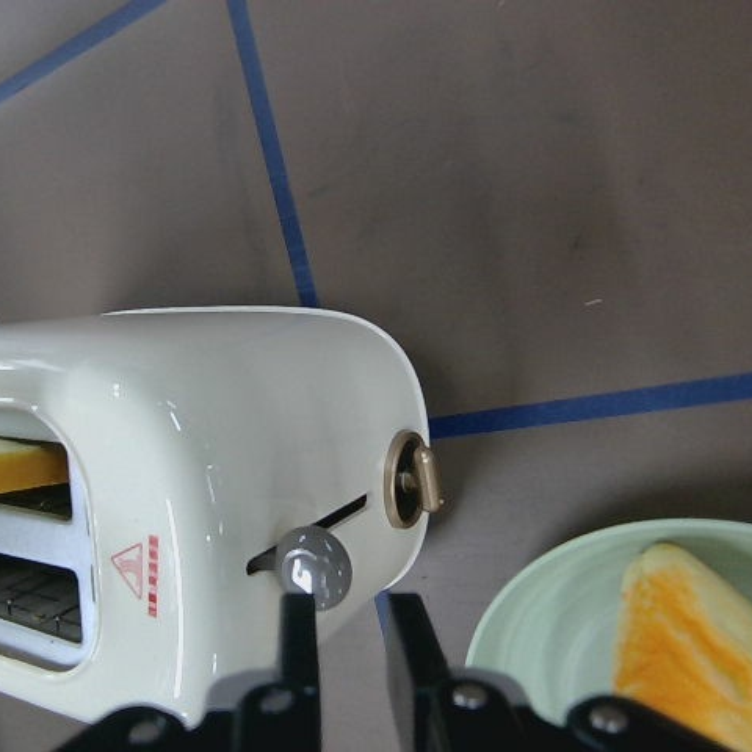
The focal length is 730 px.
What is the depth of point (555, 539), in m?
0.315
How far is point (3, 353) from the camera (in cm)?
23.6
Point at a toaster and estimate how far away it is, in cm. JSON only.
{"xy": [231, 437], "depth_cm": 20.7}
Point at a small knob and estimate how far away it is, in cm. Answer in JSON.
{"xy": [314, 560], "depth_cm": 20.3}
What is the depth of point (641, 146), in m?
0.268
